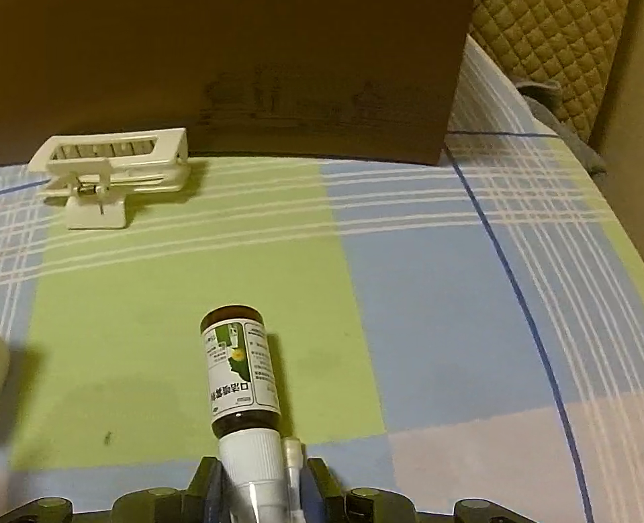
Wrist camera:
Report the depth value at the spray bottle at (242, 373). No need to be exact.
Approximately 14 centimetres
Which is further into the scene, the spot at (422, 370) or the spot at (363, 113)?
The spot at (363, 113)
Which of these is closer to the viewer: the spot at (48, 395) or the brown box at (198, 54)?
The spot at (48, 395)
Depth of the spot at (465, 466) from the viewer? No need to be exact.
Approximately 16 centimetres
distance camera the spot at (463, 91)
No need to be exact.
Approximately 31 centimetres
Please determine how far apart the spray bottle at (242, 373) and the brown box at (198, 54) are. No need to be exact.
Approximately 15 centimetres
